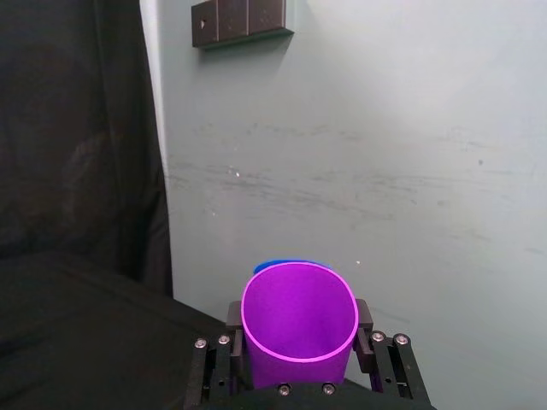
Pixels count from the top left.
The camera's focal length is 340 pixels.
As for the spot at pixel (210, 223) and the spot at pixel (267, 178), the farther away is the spot at pixel (210, 223).
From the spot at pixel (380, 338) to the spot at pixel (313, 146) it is 22 in.
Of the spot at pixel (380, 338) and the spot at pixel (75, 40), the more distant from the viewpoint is the spot at pixel (75, 40).
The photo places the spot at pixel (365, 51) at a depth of 23 in.
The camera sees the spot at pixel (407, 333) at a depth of 25 in.
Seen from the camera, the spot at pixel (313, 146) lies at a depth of 27 in.
